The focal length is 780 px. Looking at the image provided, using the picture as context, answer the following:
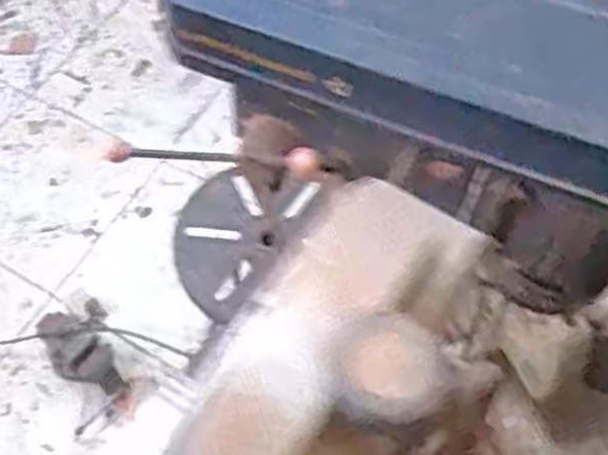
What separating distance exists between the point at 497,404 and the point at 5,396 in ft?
2.89

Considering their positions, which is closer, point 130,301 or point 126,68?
point 130,301

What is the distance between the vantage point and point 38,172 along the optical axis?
5.485ft

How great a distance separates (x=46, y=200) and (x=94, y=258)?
19.1 centimetres

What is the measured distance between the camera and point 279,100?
29.59 inches

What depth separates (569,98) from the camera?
0.62 m

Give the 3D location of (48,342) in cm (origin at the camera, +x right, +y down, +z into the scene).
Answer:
(-47.7, 21.5, 142.9)

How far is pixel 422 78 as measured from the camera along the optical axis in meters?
0.65

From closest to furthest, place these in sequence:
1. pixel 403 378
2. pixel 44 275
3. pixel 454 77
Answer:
pixel 403 378 < pixel 454 77 < pixel 44 275

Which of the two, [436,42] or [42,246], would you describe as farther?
[42,246]

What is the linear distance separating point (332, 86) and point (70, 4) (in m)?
1.54

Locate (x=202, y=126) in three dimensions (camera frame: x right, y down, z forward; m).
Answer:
(-0.232, -0.232, 1.753)

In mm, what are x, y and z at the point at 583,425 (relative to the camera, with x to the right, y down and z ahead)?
(471, 334, 1422)

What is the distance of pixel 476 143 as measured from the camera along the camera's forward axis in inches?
26.61

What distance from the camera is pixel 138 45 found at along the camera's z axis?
6.047 feet

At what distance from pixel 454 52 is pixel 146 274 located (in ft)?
3.46

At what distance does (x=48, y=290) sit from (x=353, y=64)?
109.5 cm

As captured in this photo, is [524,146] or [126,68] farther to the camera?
[126,68]

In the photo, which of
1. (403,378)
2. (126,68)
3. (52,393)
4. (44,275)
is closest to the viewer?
(403,378)

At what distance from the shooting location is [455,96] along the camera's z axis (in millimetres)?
641

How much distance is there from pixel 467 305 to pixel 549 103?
766mm

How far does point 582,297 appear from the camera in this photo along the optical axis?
82.4 centimetres

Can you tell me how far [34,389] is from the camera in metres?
1.42
